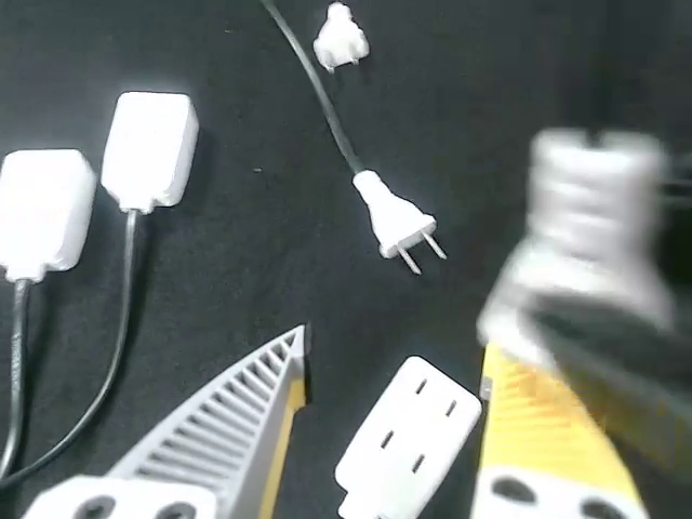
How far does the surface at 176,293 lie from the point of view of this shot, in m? The surface at 176,293 sits 0.203 m from the camera.
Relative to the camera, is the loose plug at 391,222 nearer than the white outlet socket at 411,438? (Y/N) N
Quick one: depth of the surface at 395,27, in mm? The camera is separated from the surface at 395,27 by 267 mm.
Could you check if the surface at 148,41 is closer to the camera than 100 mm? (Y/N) N
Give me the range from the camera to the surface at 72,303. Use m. The surface at 72,303 has a depth from the camera of 0.200 m.
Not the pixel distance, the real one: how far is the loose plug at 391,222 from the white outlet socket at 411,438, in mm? The white outlet socket at 411,438 lies at a distance from the loose plug at 391,222 of about 85 mm.
